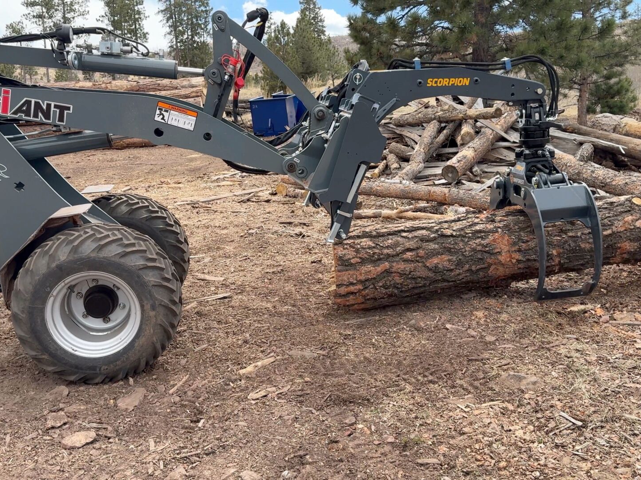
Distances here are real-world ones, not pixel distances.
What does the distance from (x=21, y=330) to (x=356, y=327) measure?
2474mm

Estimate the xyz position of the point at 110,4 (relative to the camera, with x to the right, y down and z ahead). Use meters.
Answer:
(-11.06, -12.40, 32.49)

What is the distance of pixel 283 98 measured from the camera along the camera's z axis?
1477cm

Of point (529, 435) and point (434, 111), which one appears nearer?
point (529, 435)

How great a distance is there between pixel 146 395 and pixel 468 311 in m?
2.66

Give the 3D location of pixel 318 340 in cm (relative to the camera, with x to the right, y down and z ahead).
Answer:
(-2, 79, 482)

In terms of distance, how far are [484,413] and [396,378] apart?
26.5 inches

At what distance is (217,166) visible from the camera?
14.8 metres

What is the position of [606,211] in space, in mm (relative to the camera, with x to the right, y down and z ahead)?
(2544, -251, 5439)

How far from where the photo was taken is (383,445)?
11.1 feet

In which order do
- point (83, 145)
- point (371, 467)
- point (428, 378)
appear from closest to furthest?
point (371, 467) → point (428, 378) → point (83, 145)

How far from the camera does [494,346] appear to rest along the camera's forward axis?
453 centimetres

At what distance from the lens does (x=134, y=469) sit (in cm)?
332

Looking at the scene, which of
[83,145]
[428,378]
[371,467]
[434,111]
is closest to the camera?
[371,467]

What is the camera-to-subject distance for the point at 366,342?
187 inches

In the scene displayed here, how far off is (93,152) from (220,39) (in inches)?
630

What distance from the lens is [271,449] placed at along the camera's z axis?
3.42 m

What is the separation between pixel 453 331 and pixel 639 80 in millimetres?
34798

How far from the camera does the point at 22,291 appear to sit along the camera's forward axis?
13.6 feet

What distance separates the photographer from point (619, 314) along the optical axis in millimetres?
4983

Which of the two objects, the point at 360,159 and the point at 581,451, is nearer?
the point at 581,451

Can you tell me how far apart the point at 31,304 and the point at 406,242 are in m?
2.89

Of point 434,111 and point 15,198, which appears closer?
point 15,198
